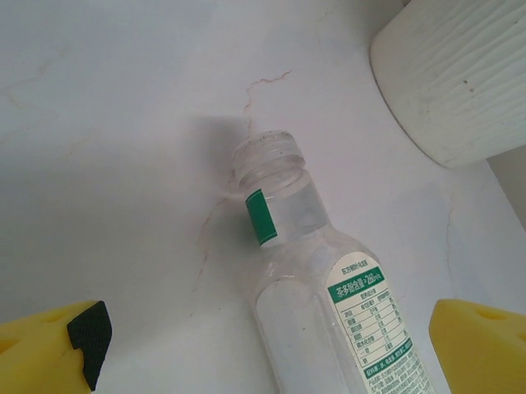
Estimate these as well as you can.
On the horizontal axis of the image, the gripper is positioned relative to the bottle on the left.
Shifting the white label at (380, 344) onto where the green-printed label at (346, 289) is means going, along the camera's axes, 1 inch to the left, 1 inch up and 0 inches forward.
